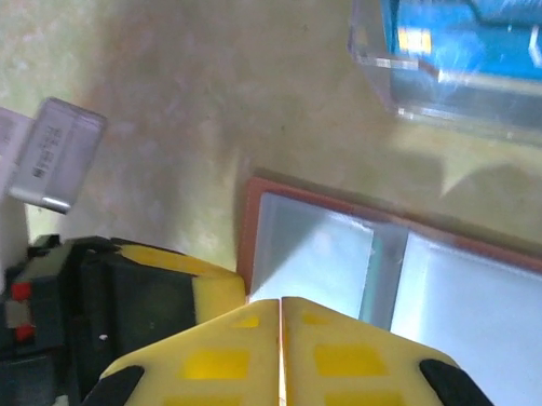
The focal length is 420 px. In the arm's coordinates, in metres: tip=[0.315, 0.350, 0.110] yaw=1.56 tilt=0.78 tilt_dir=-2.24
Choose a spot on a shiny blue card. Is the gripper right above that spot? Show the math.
Shiny blue card: pixel (507, 45)
Spot straight below the gripper: (416, 247)
Error right in the image ≈ 0.036 m
Error up in the image ≈ 0.066 m
Image right, in the arm's axes = (cos(yaw), sin(yaw)) = (cos(1.56), sin(1.56)) = (0.011, 1.000)
Image up, in the arm's axes = (-sin(yaw), cos(yaw)) = (-1.000, 0.011)
Move = error right × image right + error up × image up = 0.036 × (0.011, 1.000) + 0.066 × (-1.000, 0.011) = (-0.066, 0.037) m
Target = tip + move = (0.315, 0.350) + (-0.066, 0.037) = (0.249, 0.387) m
Length of the move = √((-0.066)² + 0.037²) = 0.076 m
Lined up (within 0.02 m)? 0.076 ≥ 0.02, so no
